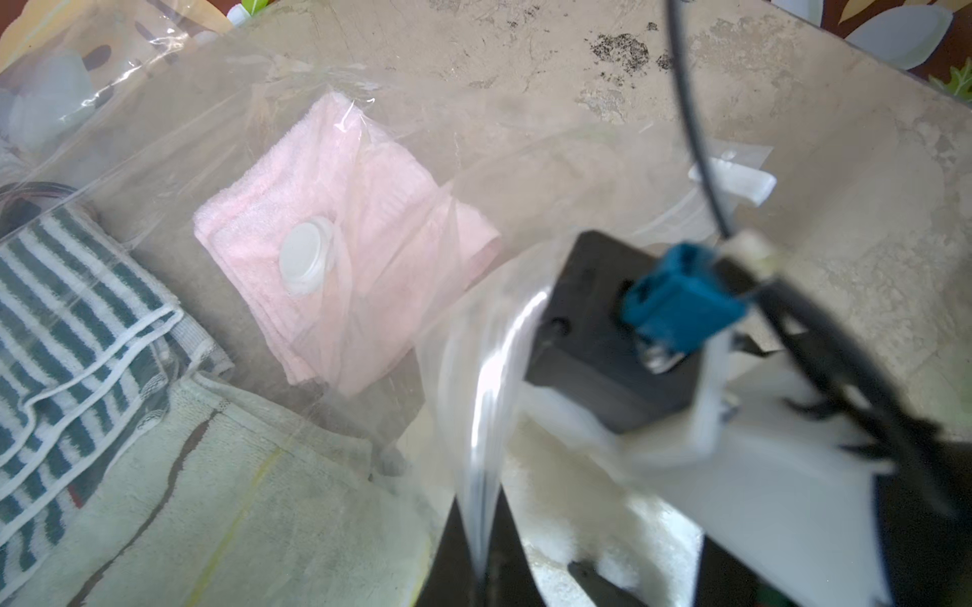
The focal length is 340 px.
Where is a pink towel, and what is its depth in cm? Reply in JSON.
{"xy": [369, 175], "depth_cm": 26.1}
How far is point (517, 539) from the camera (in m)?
0.069
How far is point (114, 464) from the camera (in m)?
0.204
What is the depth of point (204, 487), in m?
0.202
